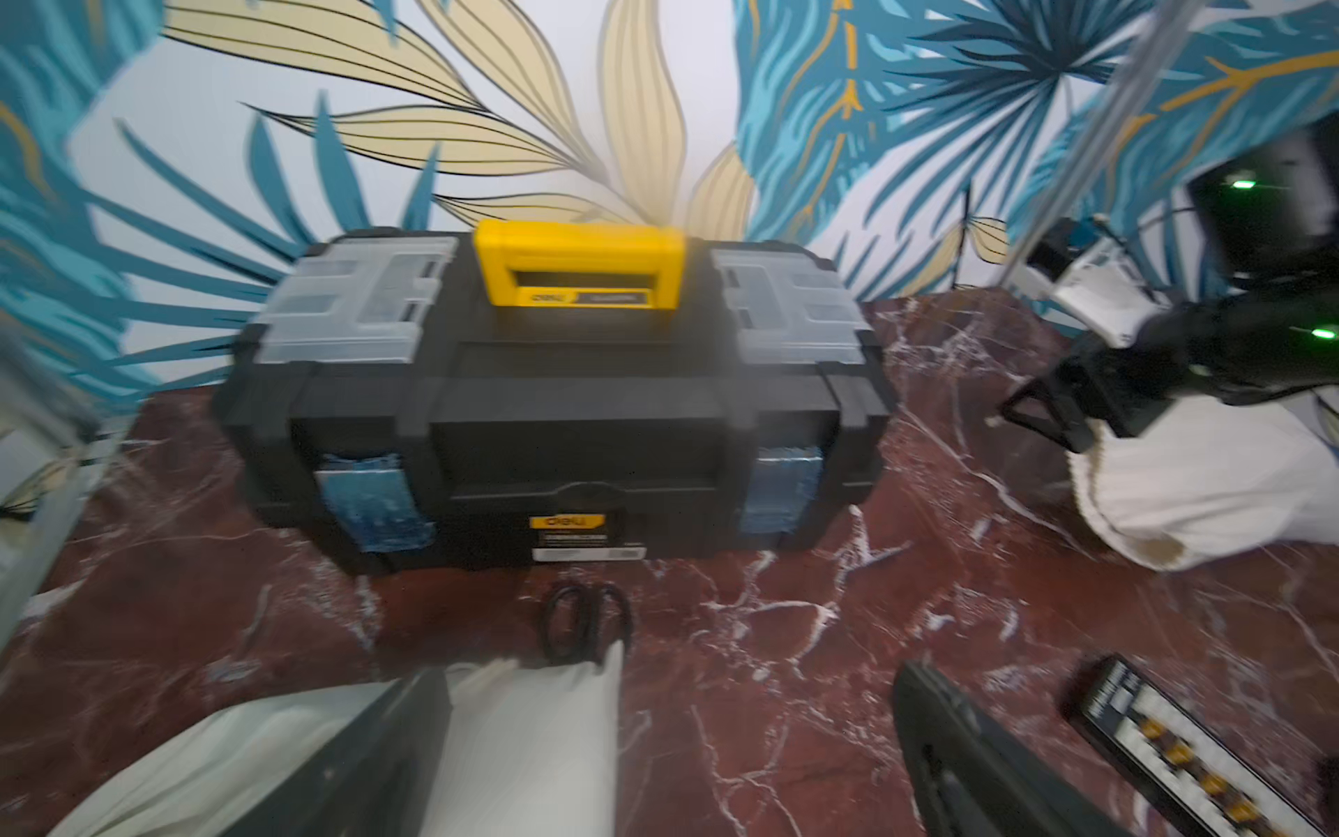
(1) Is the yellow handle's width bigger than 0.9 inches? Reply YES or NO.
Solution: YES
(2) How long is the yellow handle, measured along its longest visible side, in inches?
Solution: 4.8 inches
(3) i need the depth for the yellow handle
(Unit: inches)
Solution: 10.8 inches
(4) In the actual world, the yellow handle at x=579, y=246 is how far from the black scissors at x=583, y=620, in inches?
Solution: 9.9 inches
